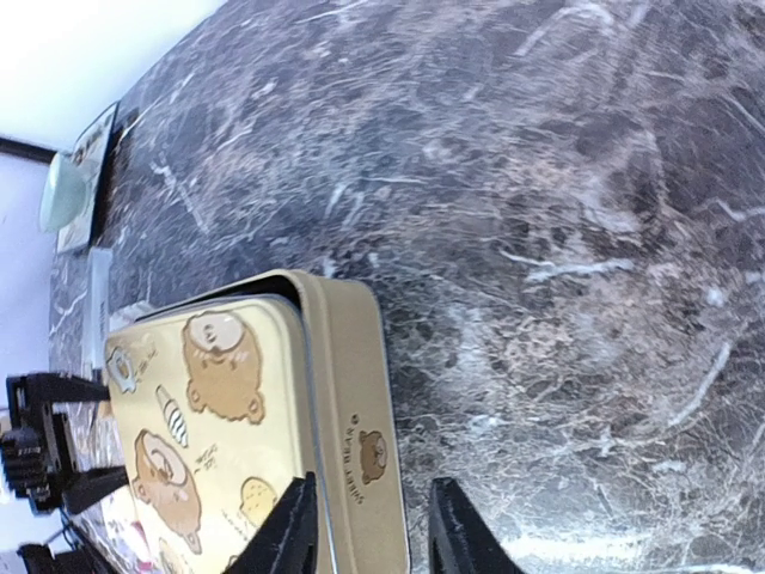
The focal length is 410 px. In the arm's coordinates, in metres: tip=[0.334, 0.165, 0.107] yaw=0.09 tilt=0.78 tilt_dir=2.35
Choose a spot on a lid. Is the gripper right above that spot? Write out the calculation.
Lid: at (208, 382)
Going straight down, the gripper lands at: (489, 424)
Error right in the image: about -0.113 m
Error up in the image: about 0.019 m
Image right, in the arm's axes = (cos(yaw), sin(yaw)) = (cos(0.09), sin(0.09)) = (0.996, 0.090)
Image up, in the arm's axes = (-sin(yaw), cos(yaw)) = (-0.090, 0.996)
Move = error right * image right + error up * image up = -0.113 * (0.996, 0.090) + 0.019 * (-0.090, 0.996) = (-0.114, 0.009) m
Target = tip + move = (0.334, 0.165) + (-0.114, 0.009) = (0.220, 0.174) m
Distance to move = sqrt((-0.114)^2 + 0.009^2) = 0.114 m
Lined up (within 0.02 m)? 0.114 >= 0.02, so no
